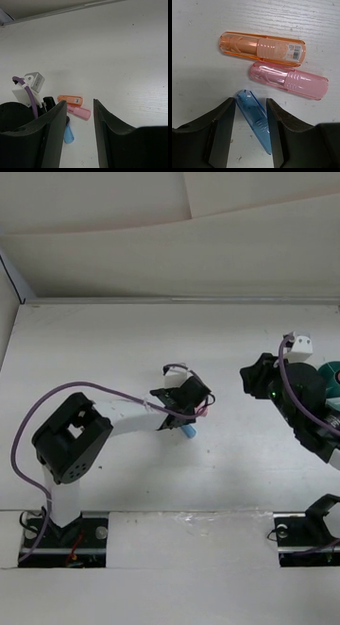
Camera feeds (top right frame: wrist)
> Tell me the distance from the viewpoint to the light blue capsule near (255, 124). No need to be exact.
15 cm
